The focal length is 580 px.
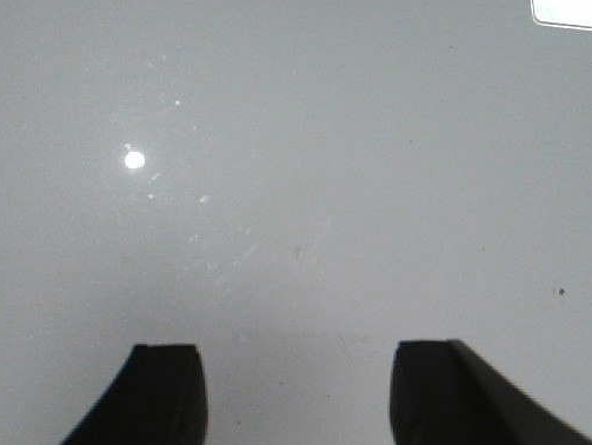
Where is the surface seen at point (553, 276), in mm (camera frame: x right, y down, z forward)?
(147, 31, 336)

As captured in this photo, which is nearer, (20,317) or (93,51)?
(20,317)

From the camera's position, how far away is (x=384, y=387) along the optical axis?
11.92 inches

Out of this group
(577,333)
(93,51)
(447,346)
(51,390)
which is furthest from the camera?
(93,51)

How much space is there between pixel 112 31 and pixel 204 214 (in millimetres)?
154

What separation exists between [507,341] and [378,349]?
0.233ft

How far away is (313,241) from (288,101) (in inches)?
3.94

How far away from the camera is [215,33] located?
400mm

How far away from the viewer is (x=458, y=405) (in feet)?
0.301

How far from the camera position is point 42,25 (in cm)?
39.4

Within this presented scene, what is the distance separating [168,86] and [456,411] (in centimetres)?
32.9

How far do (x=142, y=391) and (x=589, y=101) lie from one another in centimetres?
38.5

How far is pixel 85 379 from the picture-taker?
0.296m

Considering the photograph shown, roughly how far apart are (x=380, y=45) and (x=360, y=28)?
1.9 centimetres

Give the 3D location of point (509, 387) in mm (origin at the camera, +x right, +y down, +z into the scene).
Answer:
(33, 25, 90)

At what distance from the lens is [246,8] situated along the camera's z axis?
0.411m

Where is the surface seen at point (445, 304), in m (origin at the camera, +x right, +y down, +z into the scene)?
(0.083, 0.046, 0.325)

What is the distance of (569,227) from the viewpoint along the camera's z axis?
0.350 meters

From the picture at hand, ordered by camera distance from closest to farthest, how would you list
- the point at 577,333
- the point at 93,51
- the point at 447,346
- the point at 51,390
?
the point at 447,346, the point at 51,390, the point at 577,333, the point at 93,51

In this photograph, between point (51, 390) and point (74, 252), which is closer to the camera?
point (51, 390)

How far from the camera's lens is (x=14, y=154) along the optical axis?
350 mm

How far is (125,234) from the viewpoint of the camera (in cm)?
33.2

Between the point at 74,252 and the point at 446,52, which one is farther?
the point at 446,52
